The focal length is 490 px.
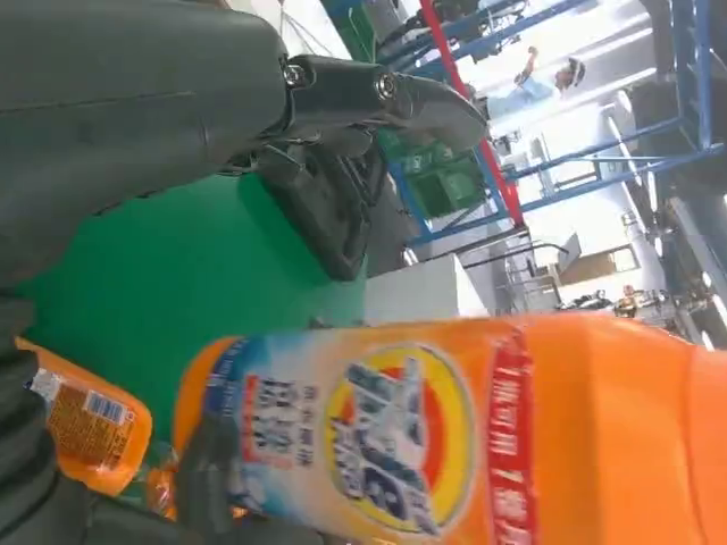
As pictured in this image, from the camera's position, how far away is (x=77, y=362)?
1.283ft

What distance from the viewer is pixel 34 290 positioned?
14.88 inches

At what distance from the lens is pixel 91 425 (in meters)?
0.315

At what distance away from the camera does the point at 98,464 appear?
0.312 m

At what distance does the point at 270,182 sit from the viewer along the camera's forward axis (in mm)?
740

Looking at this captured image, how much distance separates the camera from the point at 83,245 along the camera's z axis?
432 millimetres

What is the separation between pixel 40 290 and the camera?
382mm
